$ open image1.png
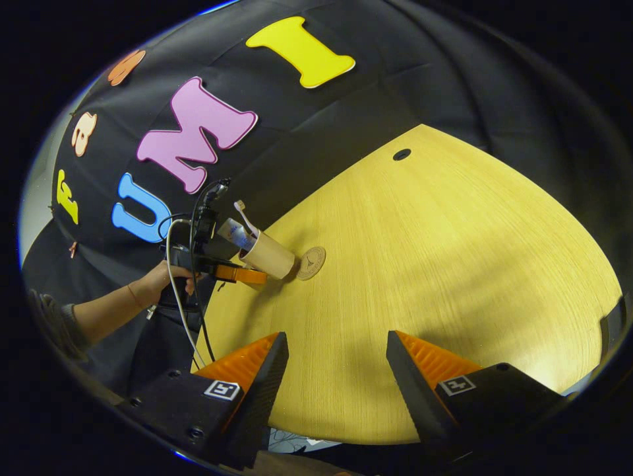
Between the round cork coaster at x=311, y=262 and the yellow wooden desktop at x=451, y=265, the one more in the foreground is the yellow wooden desktop.
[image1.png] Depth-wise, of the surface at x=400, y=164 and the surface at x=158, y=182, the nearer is the surface at x=400, y=164.
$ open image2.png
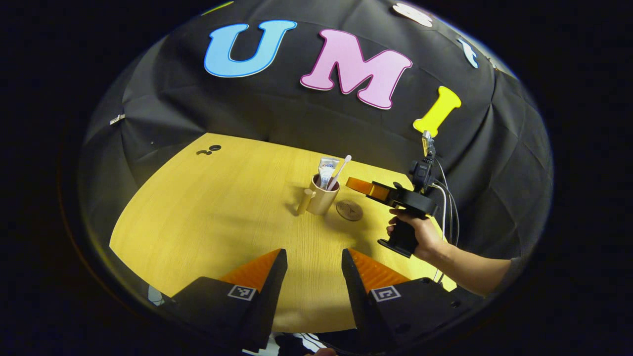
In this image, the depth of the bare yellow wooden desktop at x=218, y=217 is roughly 32.9 cm.
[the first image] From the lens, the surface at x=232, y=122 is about 48.8 cm away.
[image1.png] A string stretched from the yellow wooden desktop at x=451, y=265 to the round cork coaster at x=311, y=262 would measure 29.4 cm.
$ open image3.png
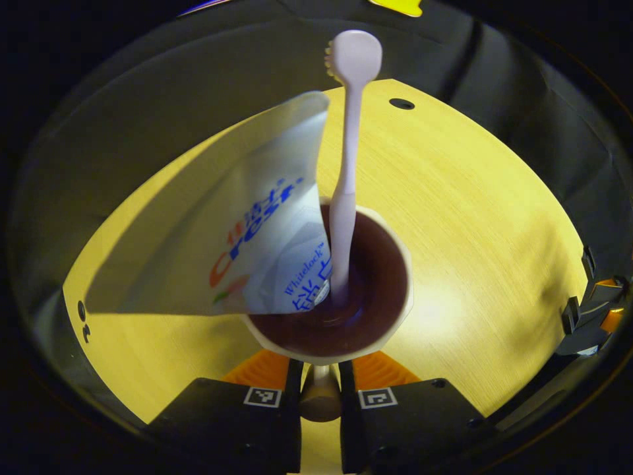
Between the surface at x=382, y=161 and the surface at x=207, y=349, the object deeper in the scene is the surface at x=382, y=161.
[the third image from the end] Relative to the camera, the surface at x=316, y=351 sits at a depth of 28.7 cm.
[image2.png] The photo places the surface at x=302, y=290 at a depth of 24.3 cm.
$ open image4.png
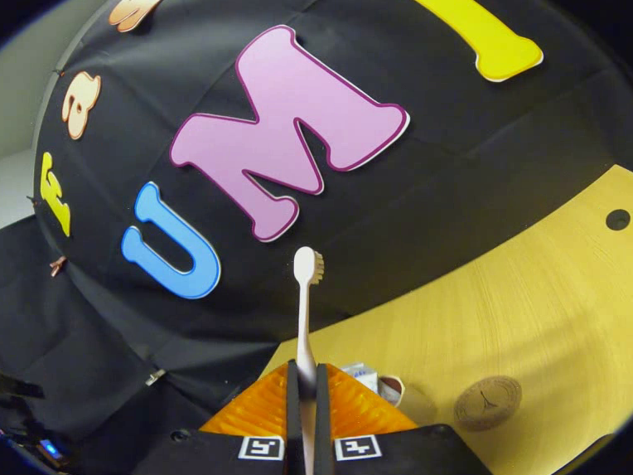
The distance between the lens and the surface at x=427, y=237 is 47.8 cm.
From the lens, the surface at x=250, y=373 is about 86.0 cm away.
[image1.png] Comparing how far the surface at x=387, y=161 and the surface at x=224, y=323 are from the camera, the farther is the surface at x=224, y=323.
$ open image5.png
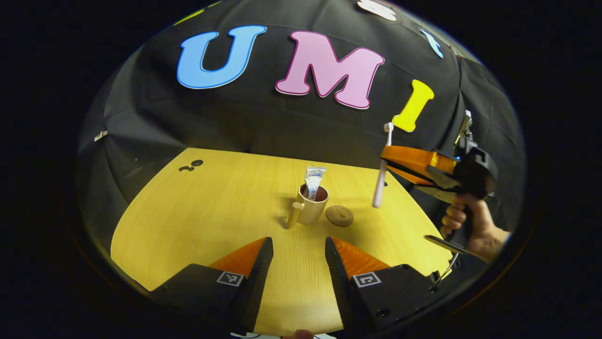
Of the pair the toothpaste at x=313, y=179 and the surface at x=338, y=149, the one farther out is the surface at x=338, y=149.
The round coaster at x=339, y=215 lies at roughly 42.3 cm from the camera.
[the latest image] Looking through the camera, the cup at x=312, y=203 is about 34.3 cm away.
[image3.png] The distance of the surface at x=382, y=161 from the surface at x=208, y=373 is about 39.5 cm.
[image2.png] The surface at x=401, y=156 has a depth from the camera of 70.9 cm.
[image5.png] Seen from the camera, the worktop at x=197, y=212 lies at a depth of 33.1 cm.
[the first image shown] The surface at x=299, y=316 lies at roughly 37.3 cm from the camera.
